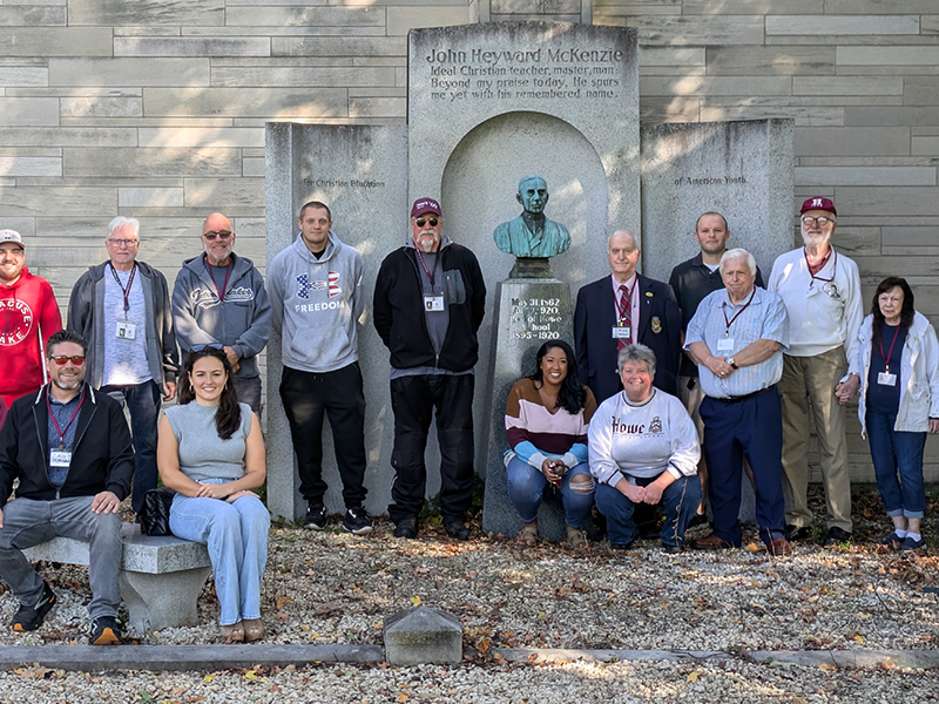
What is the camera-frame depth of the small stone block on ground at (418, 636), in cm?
430.9
